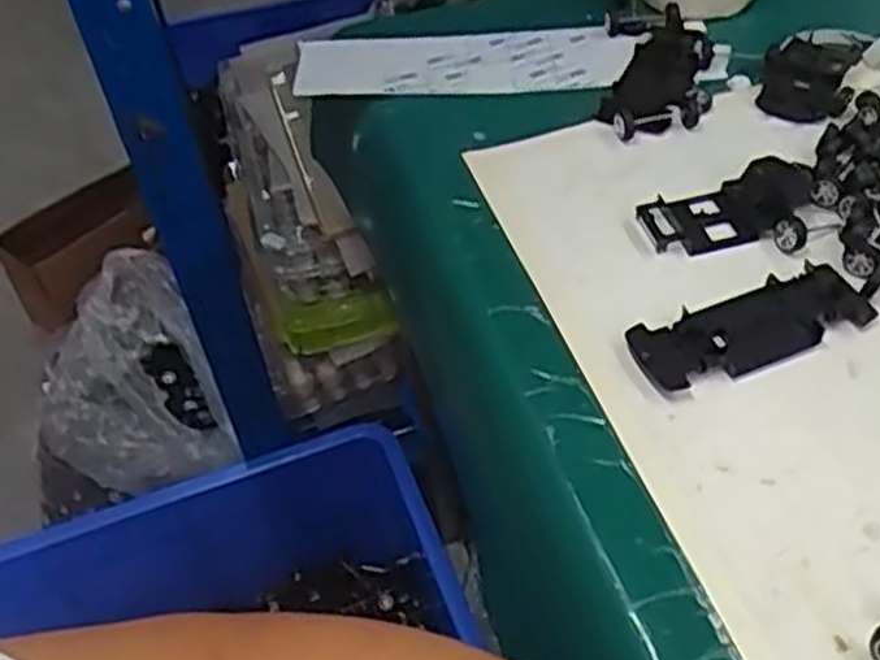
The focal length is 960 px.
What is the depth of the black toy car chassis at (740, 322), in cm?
48.3
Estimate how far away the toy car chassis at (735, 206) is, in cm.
54.8
